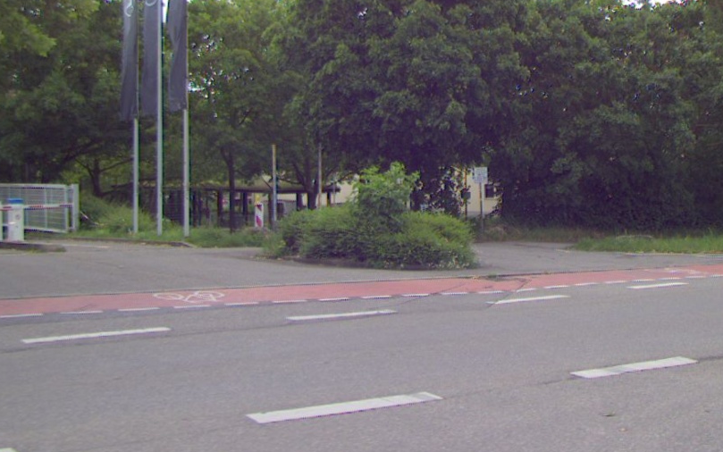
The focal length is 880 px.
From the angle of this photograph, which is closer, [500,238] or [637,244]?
[637,244]

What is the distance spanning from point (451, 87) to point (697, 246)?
39.3 ft

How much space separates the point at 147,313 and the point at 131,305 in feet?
2.21

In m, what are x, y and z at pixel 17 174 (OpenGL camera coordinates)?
(-15.26, 2.21, -40.03)

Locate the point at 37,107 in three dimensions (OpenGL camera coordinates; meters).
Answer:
(-12.83, 4.54, -35.65)

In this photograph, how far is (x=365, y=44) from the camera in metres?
30.3

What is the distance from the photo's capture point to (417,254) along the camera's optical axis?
18109 mm

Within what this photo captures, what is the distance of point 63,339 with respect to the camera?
9.07 meters

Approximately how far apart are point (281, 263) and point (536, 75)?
20.1m

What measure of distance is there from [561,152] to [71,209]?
59.0 feet

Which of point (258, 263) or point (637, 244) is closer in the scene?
point (258, 263)

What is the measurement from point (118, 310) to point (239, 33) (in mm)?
32890

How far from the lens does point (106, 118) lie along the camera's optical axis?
38234 millimetres

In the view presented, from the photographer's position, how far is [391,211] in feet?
61.5

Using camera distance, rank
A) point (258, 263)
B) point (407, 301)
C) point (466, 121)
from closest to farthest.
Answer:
1. point (407, 301)
2. point (258, 263)
3. point (466, 121)

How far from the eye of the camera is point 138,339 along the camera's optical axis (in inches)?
352

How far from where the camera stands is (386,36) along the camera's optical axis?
28.0m

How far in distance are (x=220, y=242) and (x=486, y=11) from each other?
11793 millimetres

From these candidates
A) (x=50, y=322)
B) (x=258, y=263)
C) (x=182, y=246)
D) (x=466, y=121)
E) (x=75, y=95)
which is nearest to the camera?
(x=50, y=322)

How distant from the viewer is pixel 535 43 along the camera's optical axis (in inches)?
1197

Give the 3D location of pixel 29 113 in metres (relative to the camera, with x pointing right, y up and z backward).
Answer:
(-12.82, 4.21, -34.78)

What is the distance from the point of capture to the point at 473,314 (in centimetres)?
1074

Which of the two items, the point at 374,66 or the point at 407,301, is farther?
the point at 374,66
